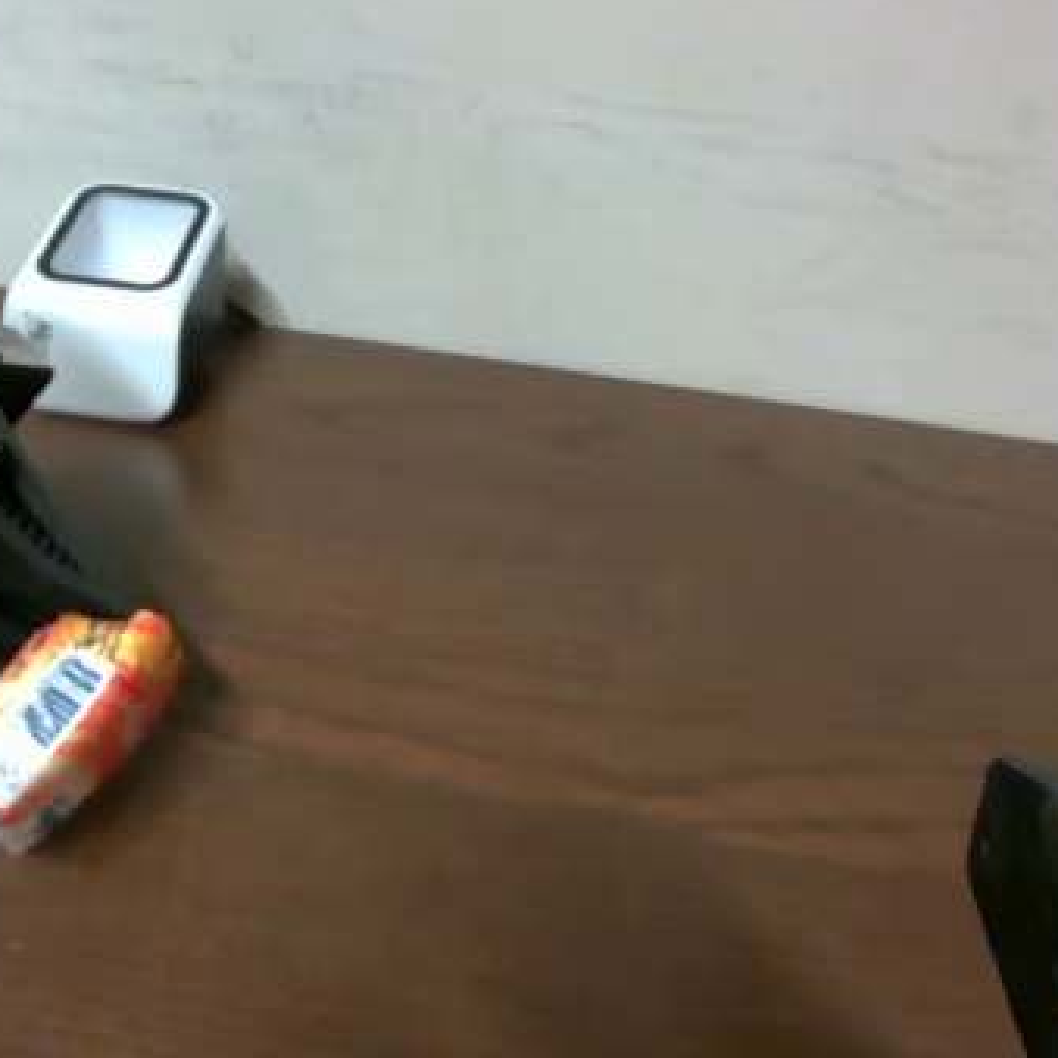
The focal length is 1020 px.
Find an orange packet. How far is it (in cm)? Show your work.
Location: (67, 713)
Edges: (9, 667), (121, 767)
Size in pixels = √((121 - 9)² + (767 - 667)²) = 150 px
Actual size ≈ 4.0 cm
Distance from the camera = focal length · actual size / size in pixels = 1020 · 4.0 / 150 = 27.2 cm
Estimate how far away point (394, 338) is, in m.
0.629
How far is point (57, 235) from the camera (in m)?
0.516
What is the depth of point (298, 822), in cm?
30.3
